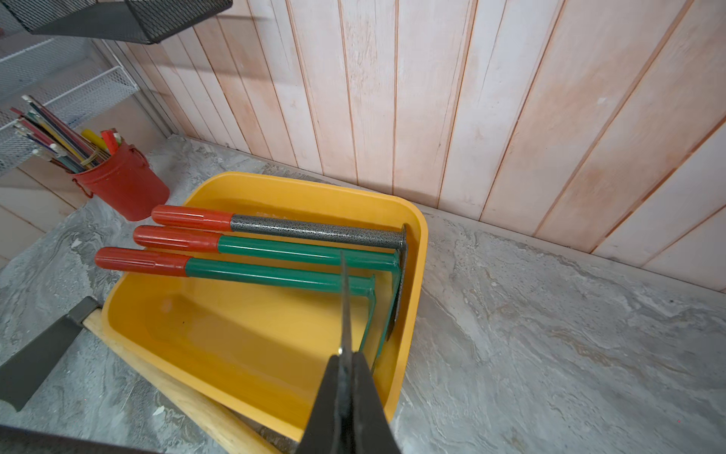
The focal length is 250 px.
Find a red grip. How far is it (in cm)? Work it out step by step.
Location: (180, 216)
Edge pixels: (151, 213), (230, 222)
Size in the image = √((230 − 151)² + (222 − 213)²) = 80 px
Real size ≈ 10.8 cm
Distance = focal length × real size / size in the image = 250 × 10.8 / 80 = 33.8 cm
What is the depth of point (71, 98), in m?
0.484
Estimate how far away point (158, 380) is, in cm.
29.5
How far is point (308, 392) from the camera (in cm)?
27.5
